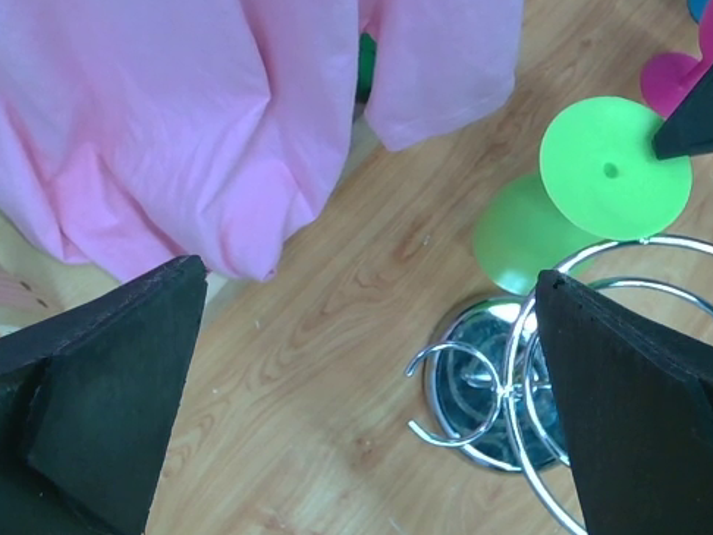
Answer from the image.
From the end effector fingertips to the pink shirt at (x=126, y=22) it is 26 cm.
